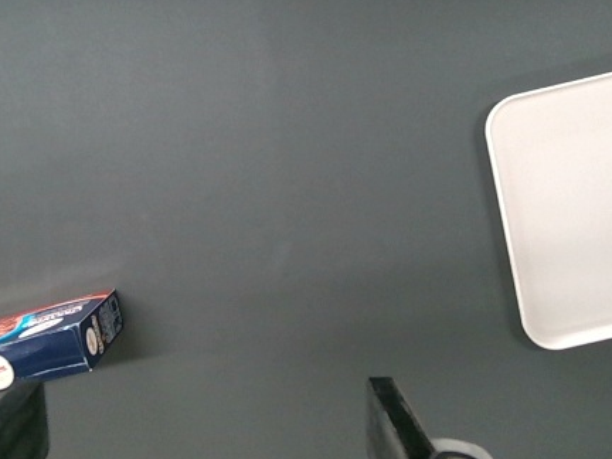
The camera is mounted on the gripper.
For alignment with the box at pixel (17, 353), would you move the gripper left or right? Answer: Left.
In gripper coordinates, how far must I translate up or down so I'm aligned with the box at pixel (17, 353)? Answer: Down: 115mm.
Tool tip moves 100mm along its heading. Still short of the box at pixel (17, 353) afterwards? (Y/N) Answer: Y.
